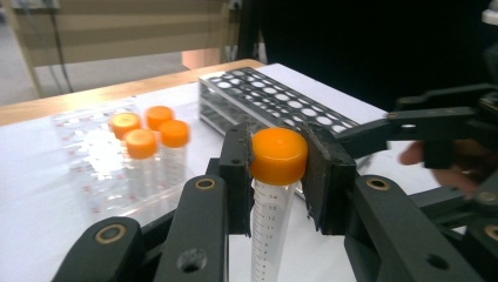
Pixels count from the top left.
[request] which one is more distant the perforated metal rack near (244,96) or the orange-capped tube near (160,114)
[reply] I think the perforated metal rack.
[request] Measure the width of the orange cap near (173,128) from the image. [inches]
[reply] Close to 0.7 in.
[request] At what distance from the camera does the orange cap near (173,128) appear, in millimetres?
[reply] The depth is 178 mm.
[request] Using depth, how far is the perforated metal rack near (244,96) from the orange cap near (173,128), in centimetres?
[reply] About 17.6 cm apart.
